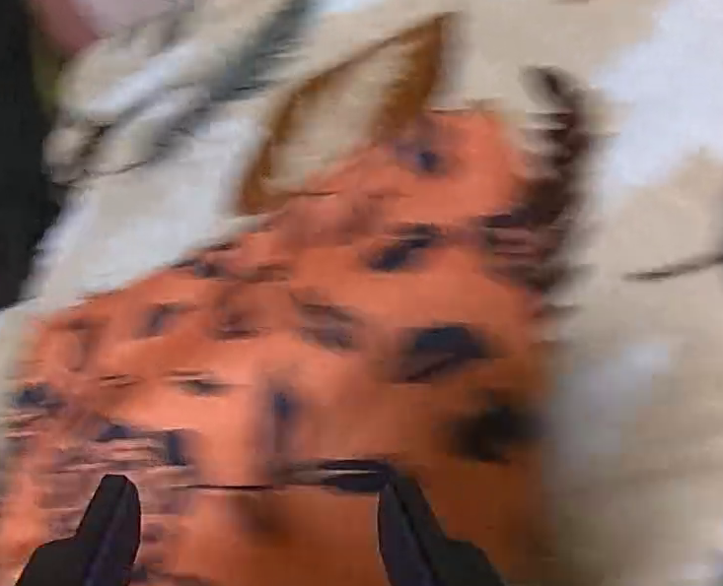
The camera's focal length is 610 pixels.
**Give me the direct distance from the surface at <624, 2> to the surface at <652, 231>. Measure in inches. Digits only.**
5.6

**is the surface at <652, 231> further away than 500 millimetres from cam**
No

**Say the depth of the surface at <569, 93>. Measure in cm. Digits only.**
26.7

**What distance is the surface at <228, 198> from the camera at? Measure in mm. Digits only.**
360

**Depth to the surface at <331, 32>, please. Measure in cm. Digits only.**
37.4

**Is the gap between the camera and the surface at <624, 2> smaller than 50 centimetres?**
Yes

